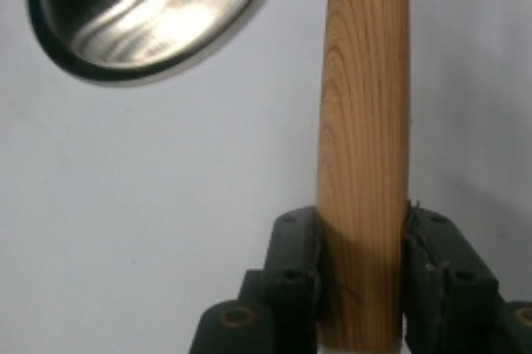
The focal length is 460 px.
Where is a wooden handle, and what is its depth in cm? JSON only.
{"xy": [366, 82], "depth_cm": 9.5}
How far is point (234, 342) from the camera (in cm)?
6.6
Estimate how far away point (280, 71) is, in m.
0.18
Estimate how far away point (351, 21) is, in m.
0.10
